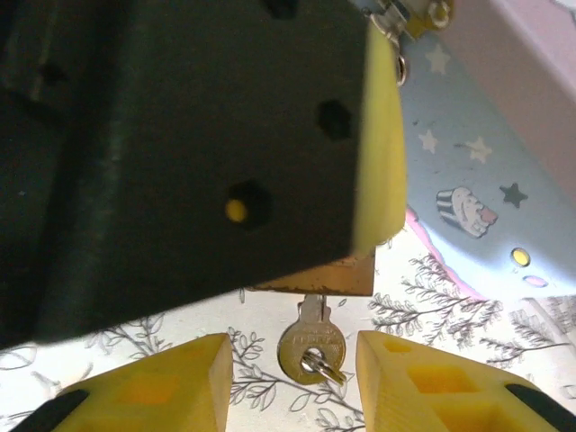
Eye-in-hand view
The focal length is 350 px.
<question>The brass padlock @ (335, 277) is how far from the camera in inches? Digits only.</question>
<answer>2.9</answer>
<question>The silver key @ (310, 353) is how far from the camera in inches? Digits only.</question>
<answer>3.1</answer>
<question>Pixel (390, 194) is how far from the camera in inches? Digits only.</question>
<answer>2.0</answer>
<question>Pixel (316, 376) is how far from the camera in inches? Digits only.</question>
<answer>3.2</answer>
